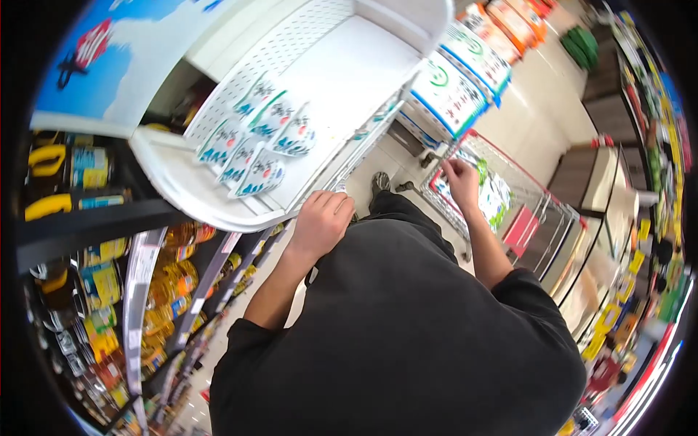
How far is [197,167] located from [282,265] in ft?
0.95

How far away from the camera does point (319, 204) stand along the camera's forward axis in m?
0.39

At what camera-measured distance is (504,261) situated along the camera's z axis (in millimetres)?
401

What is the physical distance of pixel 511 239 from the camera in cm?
89.0

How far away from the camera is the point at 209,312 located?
1.04m

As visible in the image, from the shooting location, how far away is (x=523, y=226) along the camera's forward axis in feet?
2.81

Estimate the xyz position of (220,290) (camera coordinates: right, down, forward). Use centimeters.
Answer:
(-75.0, 37.8, 102.0)

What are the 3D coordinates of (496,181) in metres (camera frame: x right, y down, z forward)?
(0.746, -0.215, 1.013)

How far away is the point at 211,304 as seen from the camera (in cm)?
103.1

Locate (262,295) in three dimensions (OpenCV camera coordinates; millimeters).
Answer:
(-179, 139, 382)

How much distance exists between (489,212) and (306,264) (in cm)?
96.7

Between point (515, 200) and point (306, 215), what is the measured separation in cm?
126.2

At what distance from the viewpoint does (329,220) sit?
1.232ft

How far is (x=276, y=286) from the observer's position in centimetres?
37.9

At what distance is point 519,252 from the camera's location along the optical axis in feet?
2.97

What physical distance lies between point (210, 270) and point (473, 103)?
1377 mm
